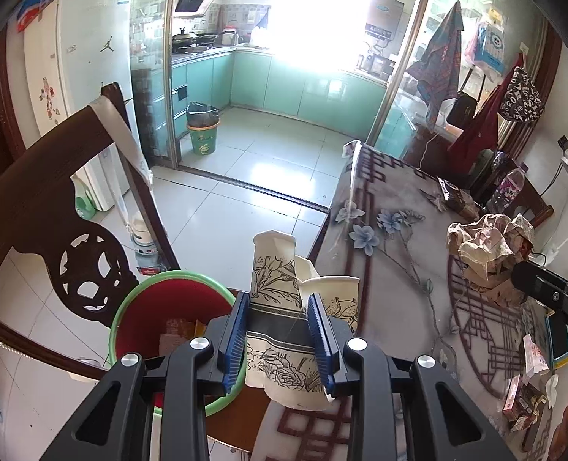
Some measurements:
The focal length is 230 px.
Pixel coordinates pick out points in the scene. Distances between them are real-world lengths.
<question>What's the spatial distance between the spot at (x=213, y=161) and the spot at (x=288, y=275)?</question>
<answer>About 176 centimeters.</answer>
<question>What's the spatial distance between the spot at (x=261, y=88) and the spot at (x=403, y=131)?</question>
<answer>About 187 centimeters.</answer>
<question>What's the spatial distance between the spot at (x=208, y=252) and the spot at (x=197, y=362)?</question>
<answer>About 116 centimeters.</answer>
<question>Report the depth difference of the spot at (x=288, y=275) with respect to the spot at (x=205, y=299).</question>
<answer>About -28 centimeters.</answer>
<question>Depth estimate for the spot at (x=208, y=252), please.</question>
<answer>About 117 centimeters.</answer>
